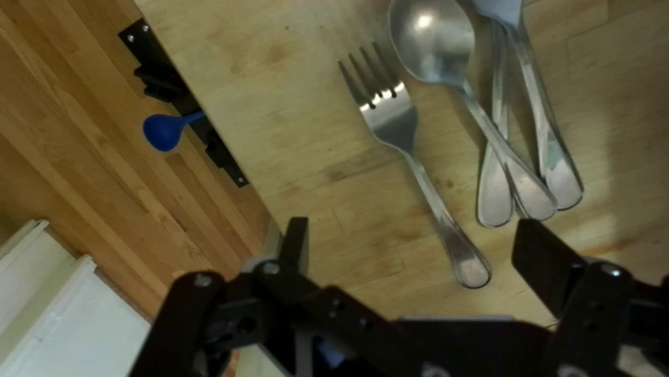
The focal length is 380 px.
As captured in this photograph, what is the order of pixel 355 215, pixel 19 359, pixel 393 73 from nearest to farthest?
pixel 393 73 → pixel 355 215 → pixel 19 359

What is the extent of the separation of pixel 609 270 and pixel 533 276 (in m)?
0.033

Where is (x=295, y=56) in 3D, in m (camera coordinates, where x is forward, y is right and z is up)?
(0.191, -0.021, 0.067)

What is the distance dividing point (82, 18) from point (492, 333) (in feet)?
4.088

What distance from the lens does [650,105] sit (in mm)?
209

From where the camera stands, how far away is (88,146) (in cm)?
119.8

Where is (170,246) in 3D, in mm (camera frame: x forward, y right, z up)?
(1423, -620, -208)

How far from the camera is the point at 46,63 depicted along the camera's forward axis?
1061 mm

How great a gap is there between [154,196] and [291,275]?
133.5 centimetres

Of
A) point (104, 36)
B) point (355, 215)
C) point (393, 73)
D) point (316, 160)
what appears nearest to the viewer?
point (393, 73)

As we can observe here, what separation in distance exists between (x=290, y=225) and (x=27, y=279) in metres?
1.502

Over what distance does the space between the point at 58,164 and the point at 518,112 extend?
4.672 feet

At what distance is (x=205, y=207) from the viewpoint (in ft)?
4.358

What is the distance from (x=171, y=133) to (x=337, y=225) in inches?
28.35

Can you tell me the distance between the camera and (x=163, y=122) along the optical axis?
2.761ft

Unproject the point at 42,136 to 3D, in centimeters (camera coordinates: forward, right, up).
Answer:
(117.9, -90.6, 16.3)

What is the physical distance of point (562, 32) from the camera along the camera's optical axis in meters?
0.188

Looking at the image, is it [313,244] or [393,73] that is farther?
[313,244]

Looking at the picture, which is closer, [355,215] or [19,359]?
[355,215]

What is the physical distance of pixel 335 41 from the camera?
0.616 feet

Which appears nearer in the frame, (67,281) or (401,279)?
(401,279)

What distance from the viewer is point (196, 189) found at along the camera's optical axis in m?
1.287

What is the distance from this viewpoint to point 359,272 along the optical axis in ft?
0.890
